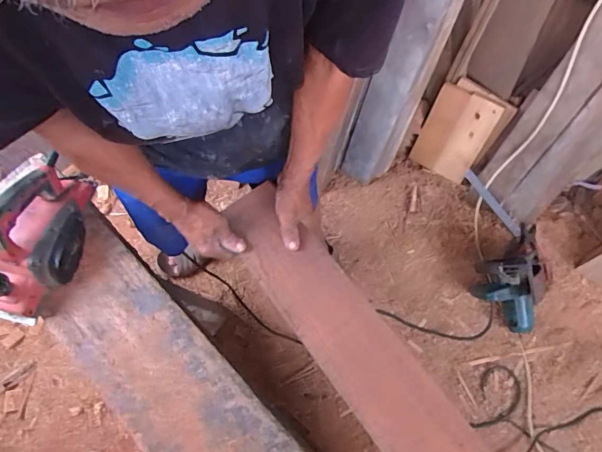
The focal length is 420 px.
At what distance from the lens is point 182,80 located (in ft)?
1.170

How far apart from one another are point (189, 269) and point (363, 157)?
64.4 cm

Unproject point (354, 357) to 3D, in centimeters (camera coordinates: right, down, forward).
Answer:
(8.2, 19.9, 63.9)

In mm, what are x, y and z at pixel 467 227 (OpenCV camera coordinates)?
(539, 6, 1366)

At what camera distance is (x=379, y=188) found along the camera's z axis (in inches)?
55.83

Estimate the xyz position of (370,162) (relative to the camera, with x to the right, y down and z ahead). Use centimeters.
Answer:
(22.3, -20.2, 134.7)

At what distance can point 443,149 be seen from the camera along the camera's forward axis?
1.407m

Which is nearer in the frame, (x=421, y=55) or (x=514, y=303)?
(x=421, y=55)

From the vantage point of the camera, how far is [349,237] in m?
1.365

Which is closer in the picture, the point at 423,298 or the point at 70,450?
the point at 70,450

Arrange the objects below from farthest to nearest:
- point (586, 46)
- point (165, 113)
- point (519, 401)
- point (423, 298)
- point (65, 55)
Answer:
point (423, 298) → point (519, 401) → point (586, 46) → point (165, 113) → point (65, 55)

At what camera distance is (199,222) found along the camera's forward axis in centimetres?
67.5

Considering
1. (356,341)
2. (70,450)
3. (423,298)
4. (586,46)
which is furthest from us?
(423,298)

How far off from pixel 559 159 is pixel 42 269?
1314mm

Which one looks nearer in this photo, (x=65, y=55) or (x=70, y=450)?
(x=65, y=55)

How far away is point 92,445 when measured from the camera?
87.9 cm

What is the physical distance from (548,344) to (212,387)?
1020 millimetres

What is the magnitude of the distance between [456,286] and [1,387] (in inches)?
49.56

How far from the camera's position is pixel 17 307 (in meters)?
0.718

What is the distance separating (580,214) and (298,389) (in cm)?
105.8

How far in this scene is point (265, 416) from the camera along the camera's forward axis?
659 millimetres

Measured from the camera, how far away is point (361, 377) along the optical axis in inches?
24.68

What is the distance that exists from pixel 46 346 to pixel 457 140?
1.344 m
